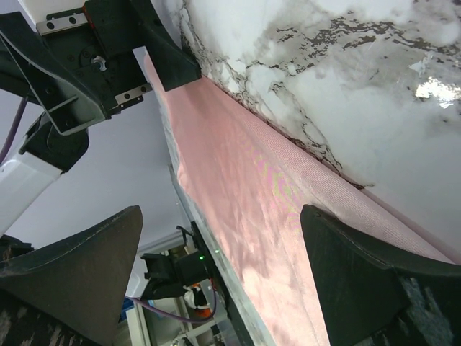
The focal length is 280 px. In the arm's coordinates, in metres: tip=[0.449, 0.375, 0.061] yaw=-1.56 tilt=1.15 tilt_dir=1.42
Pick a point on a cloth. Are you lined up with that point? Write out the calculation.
Cloth: pixel (240, 167)
Where the gripper would land if lowered straight down: (289, 187)
Gap right in the image ≈ -0.063 m
Gap up in the image ≈ -0.033 m (as if seen from straight overhead; perspective puts the point's pixel above the landing spot)
Image right, in the arm's axes = (cos(yaw), sin(yaw)) = (cos(-1.56), sin(-1.56)) = (0.011, -1.000)
Image up, in the arm's axes = (-sin(yaw), cos(yaw)) = (1.000, 0.011)
Move = gap right · image right + gap up · image up = -0.063 · (0.011, -1.000) + (-0.033) · (1.000, 0.011) = (-0.034, 0.063) m
Target = tip + move = (0.449, 0.375) + (-0.034, 0.063) = (0.415, 0.438) m
Distance to move = √((-0.034)² + 0.063²) = 0.072 m
Lined up (within 0.02 m)? 0.072 ≥ 0.02, so no
